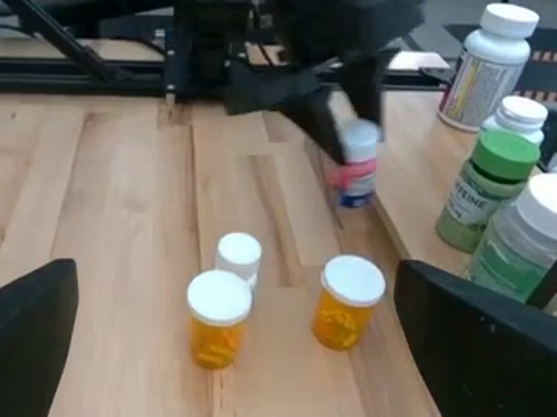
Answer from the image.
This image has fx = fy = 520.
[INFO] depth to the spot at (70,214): 0.489 meters
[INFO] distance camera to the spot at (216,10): 0.618 meters
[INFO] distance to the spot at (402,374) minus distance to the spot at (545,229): 0.077 meters
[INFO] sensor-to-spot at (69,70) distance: 0.670 meters
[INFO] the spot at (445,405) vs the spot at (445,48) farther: the spot at (445,48)
